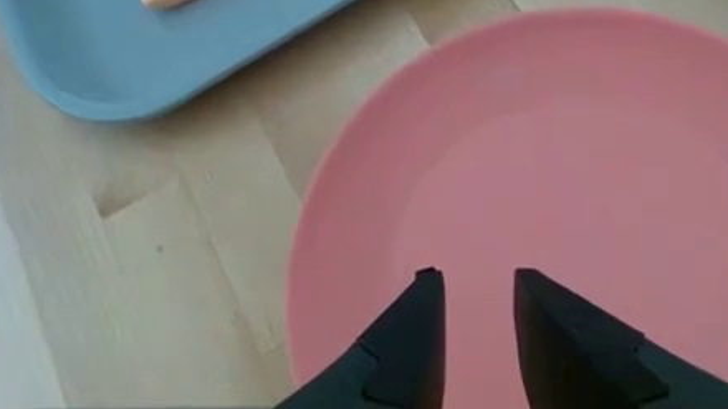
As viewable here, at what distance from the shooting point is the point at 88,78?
0.970 feet

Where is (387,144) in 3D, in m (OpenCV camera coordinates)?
(0.012, -0.027, 0.248)

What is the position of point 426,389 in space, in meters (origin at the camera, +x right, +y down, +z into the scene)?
(0.008, 0.024, 0.068)

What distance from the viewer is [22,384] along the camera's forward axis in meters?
0.278

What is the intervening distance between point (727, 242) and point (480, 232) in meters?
0.106

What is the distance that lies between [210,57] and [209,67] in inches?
0.99

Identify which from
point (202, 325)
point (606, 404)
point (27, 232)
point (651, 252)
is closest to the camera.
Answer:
point (606, 404)

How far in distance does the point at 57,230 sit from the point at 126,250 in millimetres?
42

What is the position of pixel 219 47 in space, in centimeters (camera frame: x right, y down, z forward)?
(-7.5, -8.2, 29.1)

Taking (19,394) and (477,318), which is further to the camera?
(19,394)

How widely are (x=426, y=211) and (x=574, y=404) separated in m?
0.176

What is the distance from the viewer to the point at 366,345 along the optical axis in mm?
71

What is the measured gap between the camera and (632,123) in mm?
232

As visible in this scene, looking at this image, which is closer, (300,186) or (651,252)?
(651,252)

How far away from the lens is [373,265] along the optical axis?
24.5 cm

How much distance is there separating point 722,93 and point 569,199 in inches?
3.19

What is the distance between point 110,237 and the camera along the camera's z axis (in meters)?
0.284

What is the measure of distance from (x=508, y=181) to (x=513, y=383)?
89 mm

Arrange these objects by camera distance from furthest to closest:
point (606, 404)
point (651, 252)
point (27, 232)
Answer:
point (27, 232)
point (651, 252)
point (606, 404)

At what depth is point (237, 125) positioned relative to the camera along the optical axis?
0.281m

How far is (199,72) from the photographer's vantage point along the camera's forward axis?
0.269 metres

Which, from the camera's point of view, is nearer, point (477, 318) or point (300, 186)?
point (477, 318)

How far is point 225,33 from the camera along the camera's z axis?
0.292 meters
